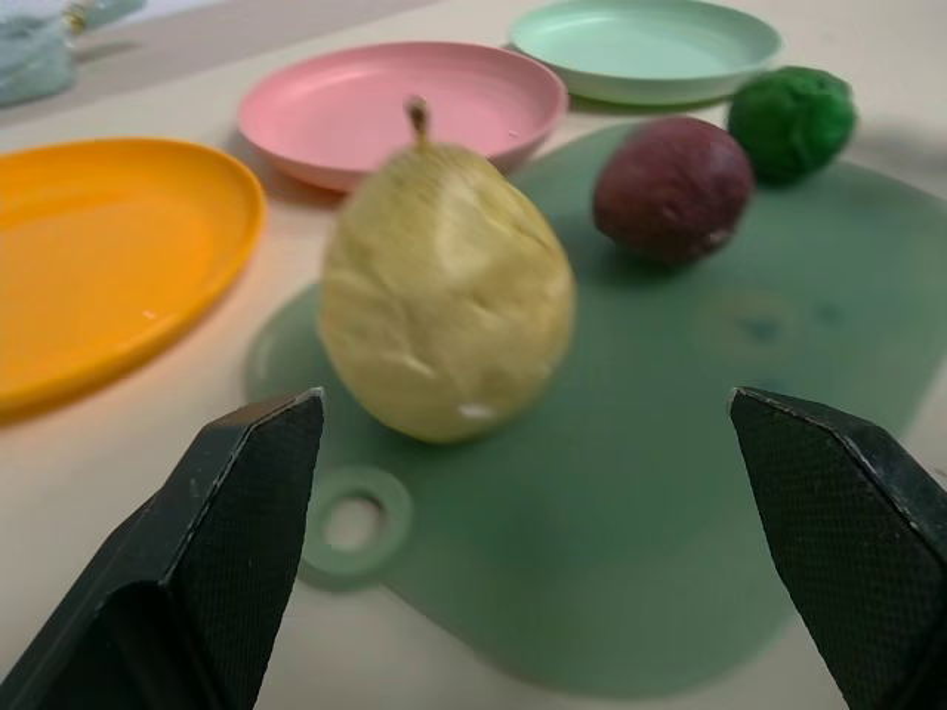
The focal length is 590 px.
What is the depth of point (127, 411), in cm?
20.7
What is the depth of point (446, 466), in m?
0.181
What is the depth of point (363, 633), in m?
0.147
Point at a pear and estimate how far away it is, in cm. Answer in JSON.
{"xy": [446, 296], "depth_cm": 13.9}
